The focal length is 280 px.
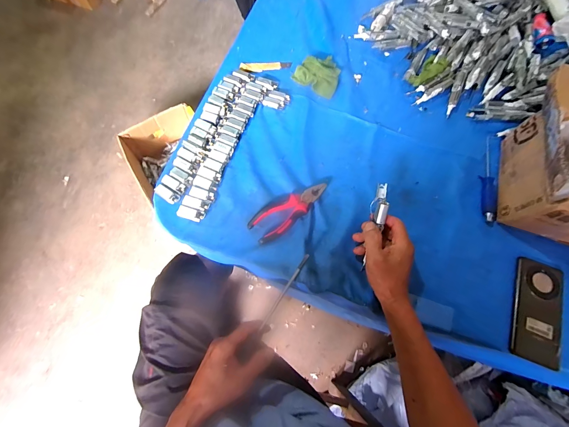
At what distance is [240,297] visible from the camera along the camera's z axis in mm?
1054

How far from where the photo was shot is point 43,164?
1.223 metres

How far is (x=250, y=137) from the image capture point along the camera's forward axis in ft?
1.806

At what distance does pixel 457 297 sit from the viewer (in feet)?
1.543

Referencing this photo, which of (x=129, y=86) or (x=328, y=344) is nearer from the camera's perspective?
(x=328, y=344)

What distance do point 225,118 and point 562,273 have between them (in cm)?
66.8

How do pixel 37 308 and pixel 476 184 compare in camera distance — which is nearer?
pixel 476 184

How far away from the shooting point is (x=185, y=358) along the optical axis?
0.424 m

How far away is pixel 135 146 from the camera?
1.116m

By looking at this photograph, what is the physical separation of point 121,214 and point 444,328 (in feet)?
3.861

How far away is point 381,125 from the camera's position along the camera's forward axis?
57.2 centimetres

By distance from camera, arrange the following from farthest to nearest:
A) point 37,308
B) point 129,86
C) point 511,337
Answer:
point 129,86 > point 37,308 > point 511,337

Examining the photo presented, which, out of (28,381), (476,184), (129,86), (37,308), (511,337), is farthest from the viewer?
(129,86)

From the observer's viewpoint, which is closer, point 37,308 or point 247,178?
point 247,178

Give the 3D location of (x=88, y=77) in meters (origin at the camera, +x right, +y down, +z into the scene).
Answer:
(-0.999, -0.690, 1.411)

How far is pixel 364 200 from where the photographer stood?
51.7cm

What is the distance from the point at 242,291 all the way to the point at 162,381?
64.8 cm

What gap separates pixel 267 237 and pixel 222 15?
64.65 inches

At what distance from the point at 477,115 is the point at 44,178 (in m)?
1.562

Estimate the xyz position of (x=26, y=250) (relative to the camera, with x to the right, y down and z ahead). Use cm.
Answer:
(-98.8, 14.1, 106.2)

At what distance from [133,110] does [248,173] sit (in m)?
1.111

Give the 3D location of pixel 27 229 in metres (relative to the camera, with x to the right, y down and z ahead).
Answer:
(-1.009, 0.062, 1.088)

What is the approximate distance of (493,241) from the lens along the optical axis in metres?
0.492
